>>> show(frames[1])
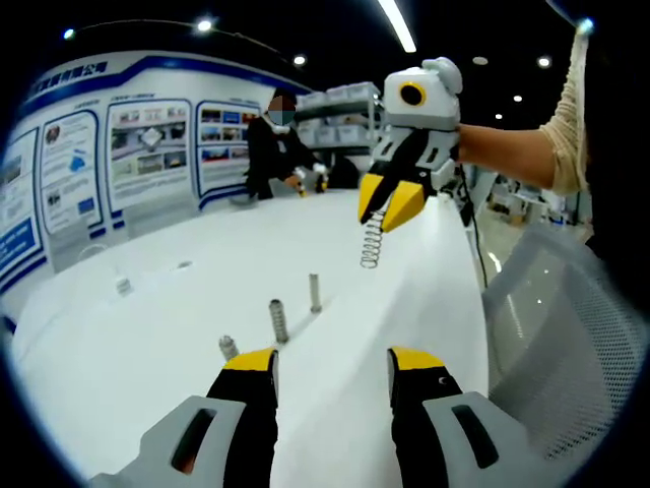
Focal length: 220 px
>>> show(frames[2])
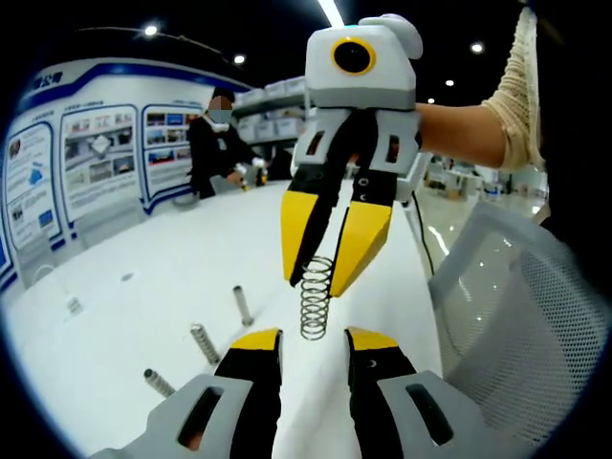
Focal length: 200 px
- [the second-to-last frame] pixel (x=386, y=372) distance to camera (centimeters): 19
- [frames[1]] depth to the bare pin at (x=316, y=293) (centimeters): 28
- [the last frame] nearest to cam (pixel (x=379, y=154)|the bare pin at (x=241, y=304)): pixel (x=379, y=154)
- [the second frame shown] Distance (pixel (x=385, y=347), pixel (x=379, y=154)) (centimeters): 10
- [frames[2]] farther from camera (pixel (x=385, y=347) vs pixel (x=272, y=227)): pixel (x=272, y=227)
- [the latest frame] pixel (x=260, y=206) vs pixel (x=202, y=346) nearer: pixel (x=202, y=346)
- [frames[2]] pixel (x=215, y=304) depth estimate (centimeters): 27
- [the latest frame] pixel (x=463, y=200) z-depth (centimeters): 411
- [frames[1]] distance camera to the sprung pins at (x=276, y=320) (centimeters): 22
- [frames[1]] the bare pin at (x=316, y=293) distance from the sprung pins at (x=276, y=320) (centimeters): 8
